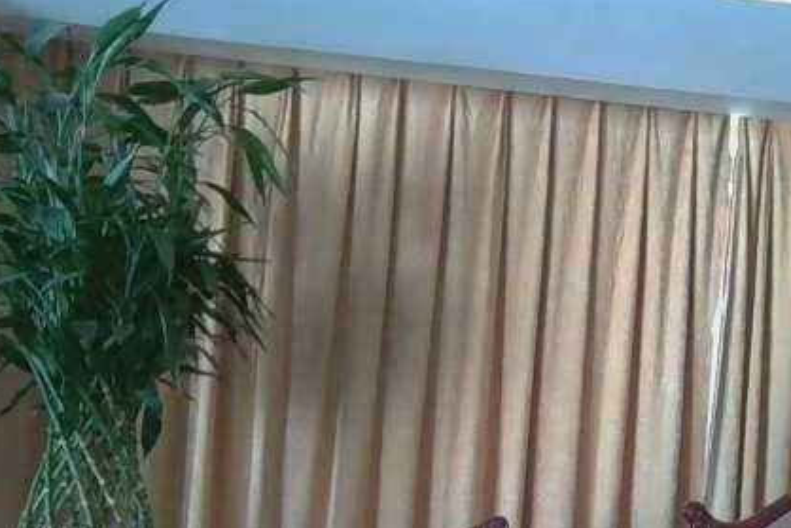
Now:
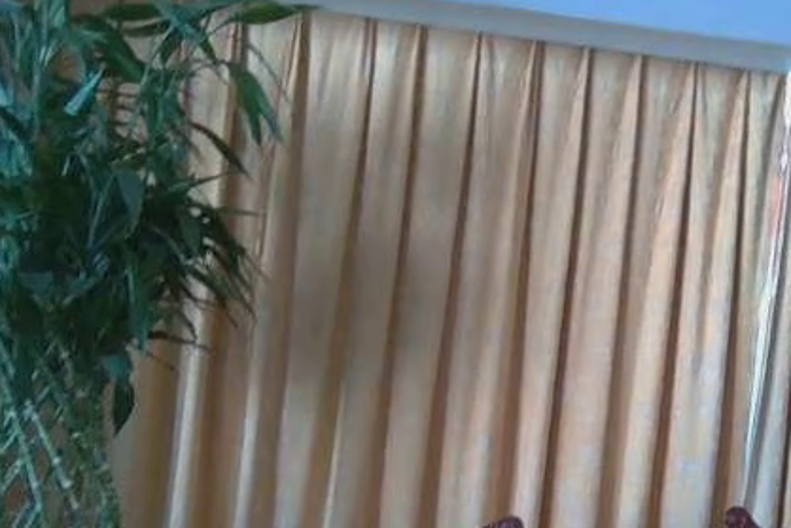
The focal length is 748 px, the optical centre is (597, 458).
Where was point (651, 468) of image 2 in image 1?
[621, 470]
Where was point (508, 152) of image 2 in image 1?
[482, 191]
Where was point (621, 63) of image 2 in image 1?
[582, 108]
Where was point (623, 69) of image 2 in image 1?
[583, 113]
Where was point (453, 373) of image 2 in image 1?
[439, 391]
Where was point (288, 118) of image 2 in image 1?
[284, 167]
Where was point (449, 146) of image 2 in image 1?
[429, 187]
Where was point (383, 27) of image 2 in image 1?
[366, 83]
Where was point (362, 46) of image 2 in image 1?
[348, 100]
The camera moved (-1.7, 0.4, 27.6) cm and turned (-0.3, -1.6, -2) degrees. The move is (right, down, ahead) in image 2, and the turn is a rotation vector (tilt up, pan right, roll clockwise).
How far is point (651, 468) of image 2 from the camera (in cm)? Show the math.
Match in image 1: (621, 470)
Lens distortion: small
Corrected for the turn = (621, 470) rotated by (0.3, 1.6, 2) degrees = (642, 467)
Disparity in x = 642 − 651 = -9 px, too small to triangulate
Estimated depth ≈ 238.1 cm
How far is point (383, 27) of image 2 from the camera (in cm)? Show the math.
Match in image 1: (366, 83)
Lens distortion: small
Corrected for the turn = (366, 83) rotated by (0.3, 1.6, 2) degrees = (401, 74)
Disparity in y = 74 − 27 = 47 px
Pixels from centre = 74 − 458 = -384 px
Depth = (focal length × move down − pixels from centre × move ahead) ÷ disparity = (748 × 0.4 − (-384) × 27.6) ÷ 47 = (299.2 − (-10598.4)) ÷ 47 = 10897.6 ÷ 47 = 231.9 cm
